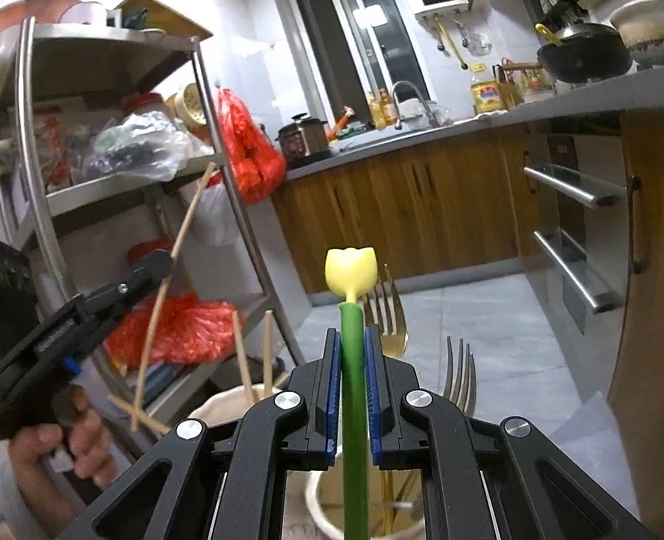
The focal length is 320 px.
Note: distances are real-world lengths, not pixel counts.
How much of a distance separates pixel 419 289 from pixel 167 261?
155.5 cm

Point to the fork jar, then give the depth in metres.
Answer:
[330, 533], 0.120 metres

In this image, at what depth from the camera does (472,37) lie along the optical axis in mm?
1426

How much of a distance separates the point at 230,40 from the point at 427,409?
6.709 ft

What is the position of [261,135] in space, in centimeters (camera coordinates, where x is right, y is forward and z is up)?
(-33.6, 137.9, 62.0)

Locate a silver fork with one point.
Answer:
(461, 374)

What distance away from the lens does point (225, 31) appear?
4.630 ft

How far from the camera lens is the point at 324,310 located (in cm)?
182.6

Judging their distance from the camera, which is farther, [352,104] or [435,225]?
[352,104]

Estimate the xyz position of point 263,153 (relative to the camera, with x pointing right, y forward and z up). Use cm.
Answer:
(-32.6, 139.9, 53.7)

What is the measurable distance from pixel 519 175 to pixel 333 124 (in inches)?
55.87

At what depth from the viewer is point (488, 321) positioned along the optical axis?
1200 mm

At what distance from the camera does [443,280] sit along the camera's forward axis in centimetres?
157.8

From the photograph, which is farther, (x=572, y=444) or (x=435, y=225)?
(x=435, y=225)

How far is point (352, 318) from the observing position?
128 mm

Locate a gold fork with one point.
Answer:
[385, 319]

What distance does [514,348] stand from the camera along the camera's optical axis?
39.13 inches

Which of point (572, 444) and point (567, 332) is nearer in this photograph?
point (572, 444)

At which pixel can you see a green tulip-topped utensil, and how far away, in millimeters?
[354, 384], 108 millimeters

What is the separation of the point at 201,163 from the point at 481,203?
3.978 ft

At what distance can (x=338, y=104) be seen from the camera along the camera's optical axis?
201.7 centimetres
